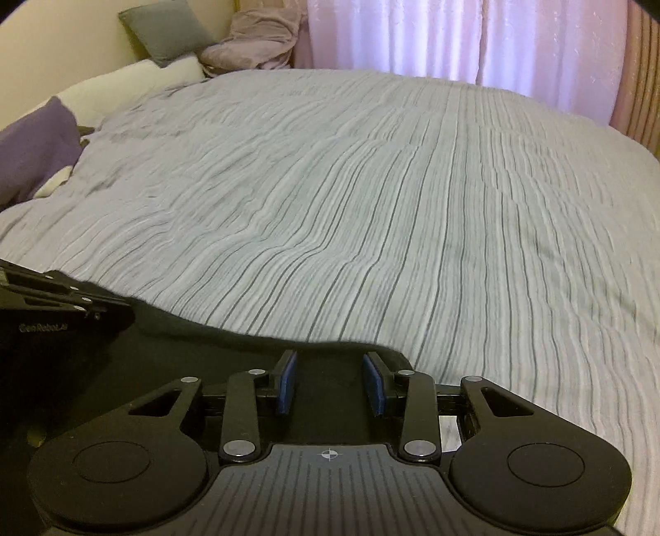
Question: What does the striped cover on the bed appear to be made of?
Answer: The striped cover appears to be made of woven fabric.

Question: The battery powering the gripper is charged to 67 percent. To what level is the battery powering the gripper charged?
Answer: The battery is charged to 67 percent.

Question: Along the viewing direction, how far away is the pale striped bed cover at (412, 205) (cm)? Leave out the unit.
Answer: 29.3

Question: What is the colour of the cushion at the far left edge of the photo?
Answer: Dark purple

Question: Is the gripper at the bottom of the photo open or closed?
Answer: The gripper is open.

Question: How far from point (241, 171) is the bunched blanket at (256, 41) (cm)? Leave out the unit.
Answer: 145.5

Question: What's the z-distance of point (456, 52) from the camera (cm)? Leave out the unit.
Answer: 117.8

